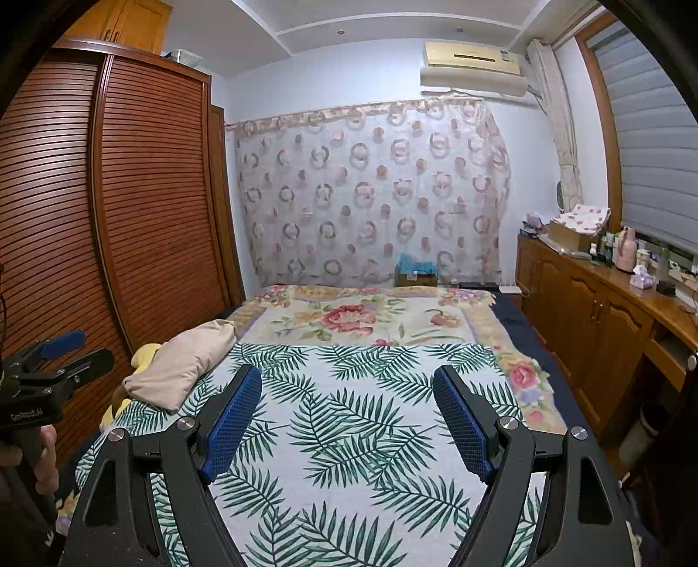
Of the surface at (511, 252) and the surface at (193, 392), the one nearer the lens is the surface at (193, 392).
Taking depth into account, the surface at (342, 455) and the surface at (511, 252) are 2.17 m apart.
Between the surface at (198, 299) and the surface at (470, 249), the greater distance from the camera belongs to the surface at (470, 249).
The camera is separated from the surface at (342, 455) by 0.30 m.
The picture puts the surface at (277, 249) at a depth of 2.27 m.
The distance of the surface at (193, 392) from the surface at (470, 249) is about 2.06 m.
